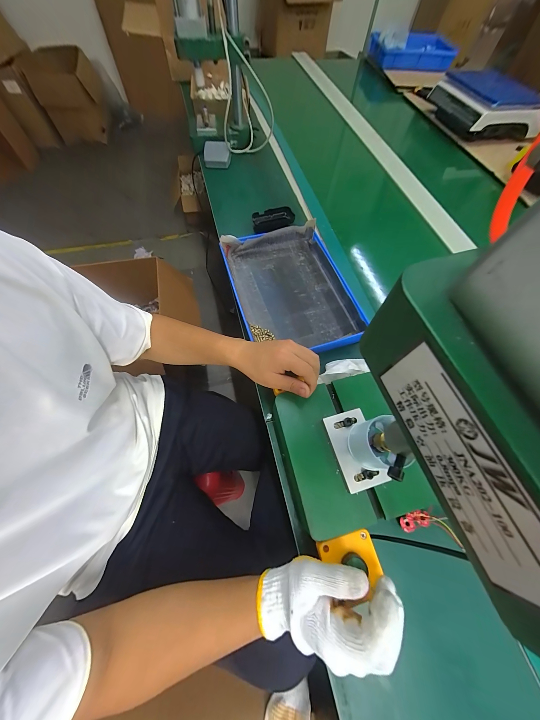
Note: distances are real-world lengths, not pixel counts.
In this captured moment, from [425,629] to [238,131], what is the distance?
121.5 cm

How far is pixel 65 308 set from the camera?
0.811ft

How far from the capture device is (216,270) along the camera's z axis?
1.351 m

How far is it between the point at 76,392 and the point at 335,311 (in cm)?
45.7

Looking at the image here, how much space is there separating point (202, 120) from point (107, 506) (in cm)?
103.5

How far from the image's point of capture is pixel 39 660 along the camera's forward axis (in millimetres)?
210

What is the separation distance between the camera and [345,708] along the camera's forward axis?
10.60 inches

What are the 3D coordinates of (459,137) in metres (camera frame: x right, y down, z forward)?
(0.745, -0.876, 0.912)

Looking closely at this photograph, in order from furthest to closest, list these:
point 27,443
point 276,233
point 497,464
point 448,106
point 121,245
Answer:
point 121,245 > point 448,106 > point 276,233 > point 27,443 > point 497,464

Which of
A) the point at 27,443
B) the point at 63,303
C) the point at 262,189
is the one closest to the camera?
the point at 27,443

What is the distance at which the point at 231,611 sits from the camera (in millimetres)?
280

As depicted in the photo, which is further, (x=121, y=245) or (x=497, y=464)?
(x=121, y=245)

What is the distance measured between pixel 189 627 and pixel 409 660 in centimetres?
27.0

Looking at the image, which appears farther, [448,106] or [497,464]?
[448,106]

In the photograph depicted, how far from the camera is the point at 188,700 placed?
1.541ft

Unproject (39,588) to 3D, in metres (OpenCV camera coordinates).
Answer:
(-0.236, 0.234, 0.237)

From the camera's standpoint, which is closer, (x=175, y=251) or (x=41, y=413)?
(x=41, y=413)

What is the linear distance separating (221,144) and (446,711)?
1.187 metres

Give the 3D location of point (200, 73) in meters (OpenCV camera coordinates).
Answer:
(-0.190, -0.778, 0.629)

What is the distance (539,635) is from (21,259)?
378 mm

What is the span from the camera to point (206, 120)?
722 mm

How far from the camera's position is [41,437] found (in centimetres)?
23.4

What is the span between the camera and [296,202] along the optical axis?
2.141ft
